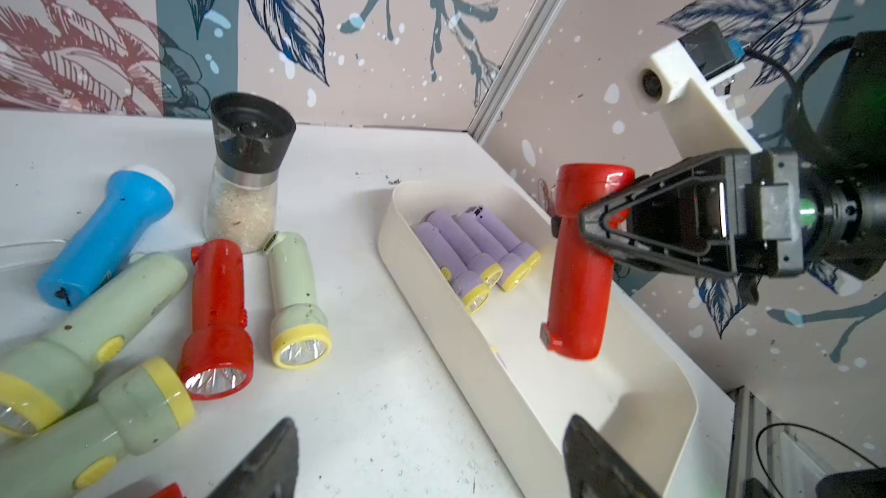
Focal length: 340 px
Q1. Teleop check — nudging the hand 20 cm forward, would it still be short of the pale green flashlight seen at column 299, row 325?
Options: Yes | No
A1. No

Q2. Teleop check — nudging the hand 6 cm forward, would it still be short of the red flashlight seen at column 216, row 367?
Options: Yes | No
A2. Yes

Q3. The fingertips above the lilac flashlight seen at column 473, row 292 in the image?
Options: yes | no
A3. no

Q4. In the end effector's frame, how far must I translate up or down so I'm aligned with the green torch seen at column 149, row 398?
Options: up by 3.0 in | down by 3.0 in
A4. down by 3.0 in

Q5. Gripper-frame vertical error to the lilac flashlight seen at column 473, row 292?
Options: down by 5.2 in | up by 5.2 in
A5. down by 5.2 in

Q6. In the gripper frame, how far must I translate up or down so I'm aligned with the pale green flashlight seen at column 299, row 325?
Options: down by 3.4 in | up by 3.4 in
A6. down by 3.4 in

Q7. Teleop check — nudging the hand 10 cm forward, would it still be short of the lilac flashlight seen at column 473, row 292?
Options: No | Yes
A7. Yes

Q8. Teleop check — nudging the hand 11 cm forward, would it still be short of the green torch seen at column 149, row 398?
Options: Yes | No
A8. No

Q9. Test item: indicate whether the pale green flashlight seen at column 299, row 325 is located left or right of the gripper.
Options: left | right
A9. left

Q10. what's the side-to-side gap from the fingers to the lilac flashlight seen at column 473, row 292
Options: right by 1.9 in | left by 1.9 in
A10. right by 1.9 in

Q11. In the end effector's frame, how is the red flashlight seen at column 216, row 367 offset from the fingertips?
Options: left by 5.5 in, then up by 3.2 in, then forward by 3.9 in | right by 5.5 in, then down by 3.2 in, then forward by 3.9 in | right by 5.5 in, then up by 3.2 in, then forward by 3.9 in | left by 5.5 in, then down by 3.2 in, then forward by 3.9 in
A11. left by 5.5 in, then down by 3.2 in, then forward by 3.9 in

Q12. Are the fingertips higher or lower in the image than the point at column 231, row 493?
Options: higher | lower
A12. higher

